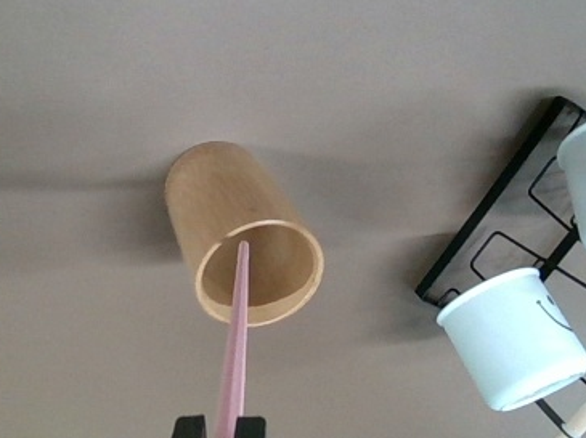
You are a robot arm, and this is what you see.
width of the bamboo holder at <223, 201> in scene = 7.7cm
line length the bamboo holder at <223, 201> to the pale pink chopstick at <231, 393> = 22.9cm
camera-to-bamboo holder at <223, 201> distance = 39.2cm
